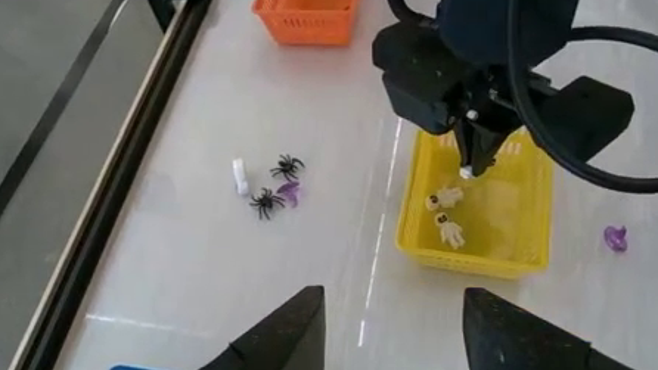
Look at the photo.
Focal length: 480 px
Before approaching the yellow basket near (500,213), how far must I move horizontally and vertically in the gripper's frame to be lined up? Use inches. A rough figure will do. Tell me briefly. Go 5 in to the right and 3 in down.
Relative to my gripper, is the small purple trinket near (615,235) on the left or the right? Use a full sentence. To grasp the small purple trinket near (615,235), the jaws have to slide right.
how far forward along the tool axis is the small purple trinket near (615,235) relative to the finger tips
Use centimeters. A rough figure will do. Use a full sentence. The fingertips would come level with the small purple trinket near (615,235) after a forward move of 29 cm.
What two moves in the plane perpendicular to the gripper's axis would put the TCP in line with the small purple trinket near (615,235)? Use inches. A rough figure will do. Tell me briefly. It's 8 in to the right and 4 in down.
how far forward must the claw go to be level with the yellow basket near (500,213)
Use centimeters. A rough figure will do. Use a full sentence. Depth-wise, along the approach, the yellow basket near (500,213) lies in front of the fingers by 31 cm.
